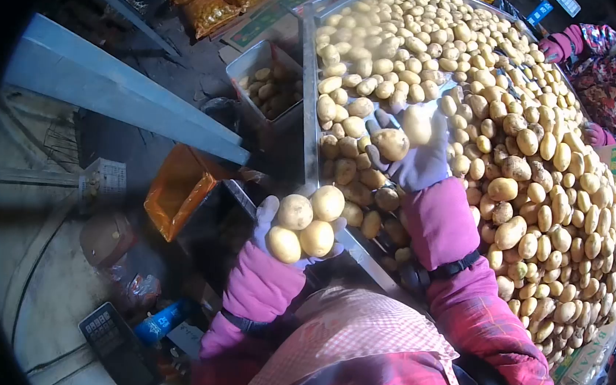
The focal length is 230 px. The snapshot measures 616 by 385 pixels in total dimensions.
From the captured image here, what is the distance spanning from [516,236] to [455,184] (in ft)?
0.637

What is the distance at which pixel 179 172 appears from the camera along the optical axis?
0.773 meters

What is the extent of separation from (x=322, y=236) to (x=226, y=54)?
183.2cm

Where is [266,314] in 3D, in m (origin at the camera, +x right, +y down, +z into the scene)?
(-0.060, 0.167, 0.278)

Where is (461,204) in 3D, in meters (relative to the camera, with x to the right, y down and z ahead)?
(0.215, 0.015, 0.263)

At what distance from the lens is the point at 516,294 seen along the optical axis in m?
0.277

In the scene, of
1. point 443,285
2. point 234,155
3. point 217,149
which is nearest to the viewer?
point 443,285

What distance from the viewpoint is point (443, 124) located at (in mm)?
268

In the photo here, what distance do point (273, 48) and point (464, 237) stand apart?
855 mm

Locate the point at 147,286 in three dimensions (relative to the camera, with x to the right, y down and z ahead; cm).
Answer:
(-150.9, 83.1, 156.4)

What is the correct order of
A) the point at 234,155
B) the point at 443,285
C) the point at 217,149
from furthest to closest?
the point at 234,155
the point at 217,149
the point at 443,285

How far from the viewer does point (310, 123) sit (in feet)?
1.359

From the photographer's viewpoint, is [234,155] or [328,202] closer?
[328,202]

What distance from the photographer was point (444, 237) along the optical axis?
26.2cm

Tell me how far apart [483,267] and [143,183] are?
2610 mm

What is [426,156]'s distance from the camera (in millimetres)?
288

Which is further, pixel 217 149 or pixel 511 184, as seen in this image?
pixel 217 149

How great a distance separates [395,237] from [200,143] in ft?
1.394

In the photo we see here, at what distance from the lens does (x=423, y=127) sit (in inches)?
10.65

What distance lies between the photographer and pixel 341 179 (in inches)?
16.35

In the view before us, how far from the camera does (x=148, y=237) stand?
1.632 meters

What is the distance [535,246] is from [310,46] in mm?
639
